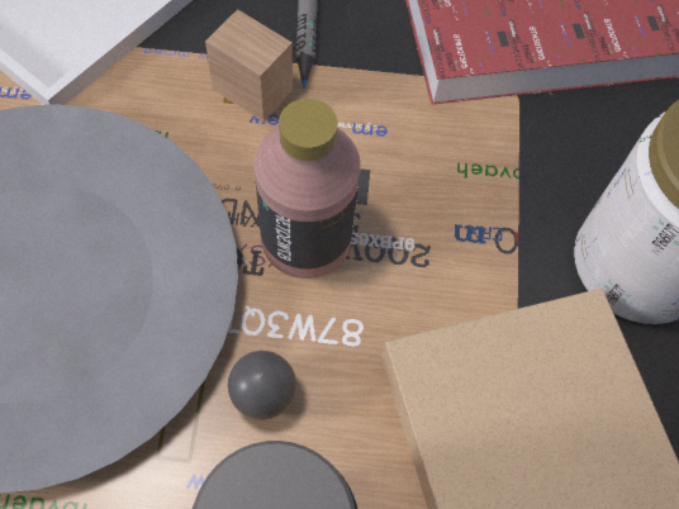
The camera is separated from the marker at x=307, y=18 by 609 mm.
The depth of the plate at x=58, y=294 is 520 mm.
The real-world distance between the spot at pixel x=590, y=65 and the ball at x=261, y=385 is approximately 322 mm.
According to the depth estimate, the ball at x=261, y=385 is 465 mm from the camera.
